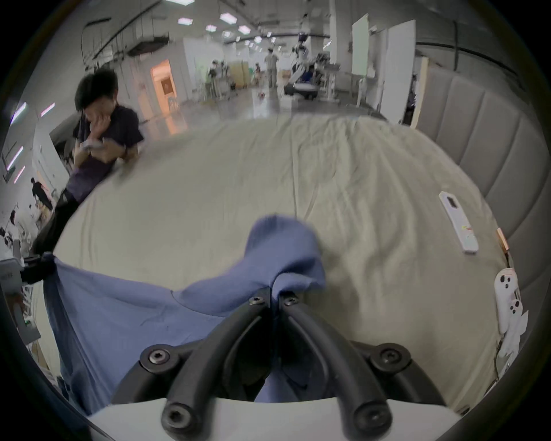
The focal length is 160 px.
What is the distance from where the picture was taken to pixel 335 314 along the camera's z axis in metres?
0.159

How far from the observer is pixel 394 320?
150 millimetres

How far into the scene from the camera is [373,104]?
226.2 cm

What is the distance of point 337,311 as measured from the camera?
161 millimetres

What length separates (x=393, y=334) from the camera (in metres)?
0.141
